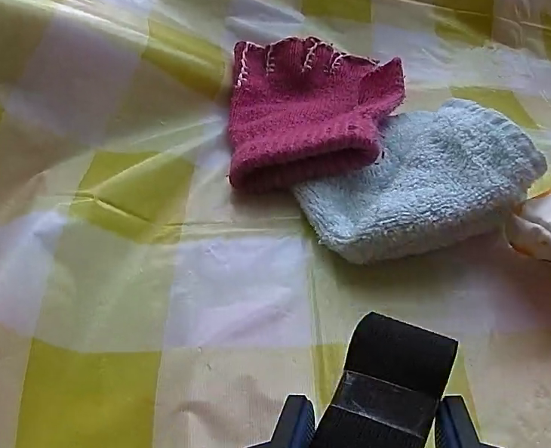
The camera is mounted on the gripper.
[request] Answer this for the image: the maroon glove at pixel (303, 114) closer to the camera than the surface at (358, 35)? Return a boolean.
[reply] True
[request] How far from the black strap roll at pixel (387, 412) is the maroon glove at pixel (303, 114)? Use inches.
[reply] Estimated: 7.6 in.
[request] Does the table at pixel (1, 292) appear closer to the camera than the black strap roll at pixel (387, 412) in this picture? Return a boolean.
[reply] False
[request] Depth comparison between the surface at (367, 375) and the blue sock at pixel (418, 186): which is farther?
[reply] I think the blue sock at pixel (418, 186).
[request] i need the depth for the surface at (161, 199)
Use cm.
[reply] It's roughly 22.5 cm from the lens.
